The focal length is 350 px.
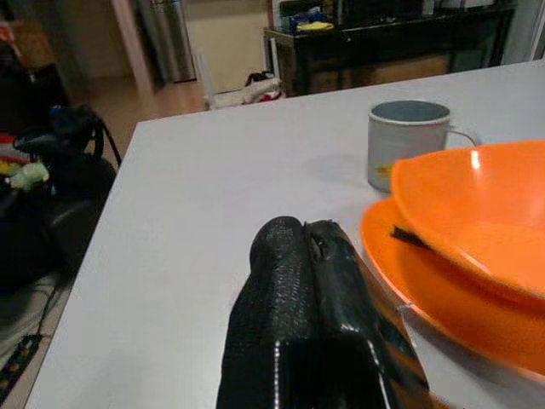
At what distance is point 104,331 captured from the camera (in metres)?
0.256

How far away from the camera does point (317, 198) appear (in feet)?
1.240

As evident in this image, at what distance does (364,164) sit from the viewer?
16.96 inches

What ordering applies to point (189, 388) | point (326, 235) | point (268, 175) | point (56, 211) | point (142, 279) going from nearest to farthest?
point (326, 235) < point (189, 388) < point (142, 279) < point (268, 175) < point (56, 211)

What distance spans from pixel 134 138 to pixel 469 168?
1.686 feet

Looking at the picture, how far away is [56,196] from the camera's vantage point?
3.648 feet

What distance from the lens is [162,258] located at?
318mm

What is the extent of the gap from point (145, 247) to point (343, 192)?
0.698 feet

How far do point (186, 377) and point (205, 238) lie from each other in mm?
142

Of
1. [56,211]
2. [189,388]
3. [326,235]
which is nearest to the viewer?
[326,235]

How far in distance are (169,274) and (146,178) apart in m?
0.204

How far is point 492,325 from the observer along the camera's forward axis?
19.8 cm

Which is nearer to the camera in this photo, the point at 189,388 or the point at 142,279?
the point at 189,388

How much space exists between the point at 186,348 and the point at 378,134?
0.252 m

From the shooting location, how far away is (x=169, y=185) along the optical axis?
0.439m

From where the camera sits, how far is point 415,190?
267 mm

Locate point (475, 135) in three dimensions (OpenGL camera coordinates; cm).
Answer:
(17.8, 5.9, -31.1)

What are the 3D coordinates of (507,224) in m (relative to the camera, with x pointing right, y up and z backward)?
(0.190, -0.019, -0.287)

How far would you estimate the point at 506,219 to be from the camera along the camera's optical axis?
0.944 ft

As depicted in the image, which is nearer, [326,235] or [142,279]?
[326,235]

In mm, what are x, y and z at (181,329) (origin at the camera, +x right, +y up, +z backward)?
(-68, -91, -249)

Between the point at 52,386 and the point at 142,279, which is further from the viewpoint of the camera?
the point at 142,279
